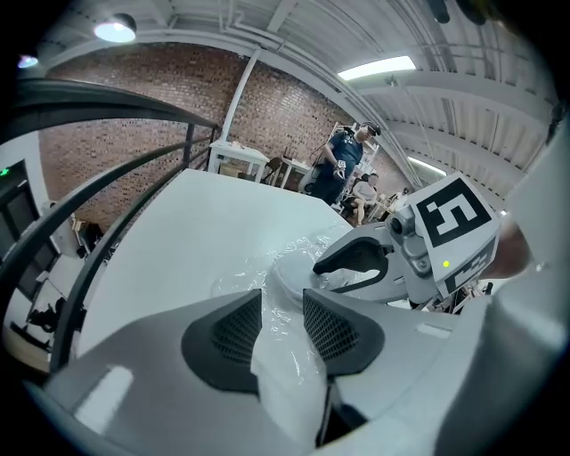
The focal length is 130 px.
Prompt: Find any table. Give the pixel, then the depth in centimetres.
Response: (239, 155), 117.3 centimeters

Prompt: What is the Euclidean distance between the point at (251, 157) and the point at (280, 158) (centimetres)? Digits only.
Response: 160.9

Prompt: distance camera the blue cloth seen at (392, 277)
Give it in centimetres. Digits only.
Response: Not in view.

